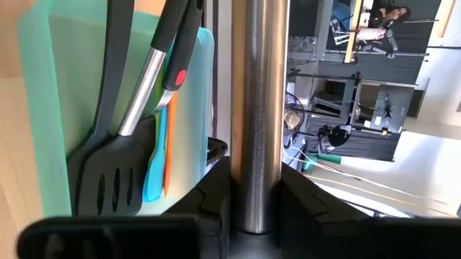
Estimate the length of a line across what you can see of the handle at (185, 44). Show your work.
True span ≈ 2.0 cm
Edges: (175, 42), (193, 47)
Span in the image = √((193 - 175)² + (47 - 42)²) = 19 px
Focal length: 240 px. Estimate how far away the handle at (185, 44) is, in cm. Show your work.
Depth = focal length · true span / span in the image = 240 · 2.0 / 19 = 25.3 cm
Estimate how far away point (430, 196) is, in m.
3.613
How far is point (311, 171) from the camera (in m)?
4.632
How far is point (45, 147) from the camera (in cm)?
21.9
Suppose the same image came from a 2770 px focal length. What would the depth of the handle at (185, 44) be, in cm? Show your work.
Depth = focal length · true span / span in the image = 2770 · 2.0 / 19 = 291.6 cm
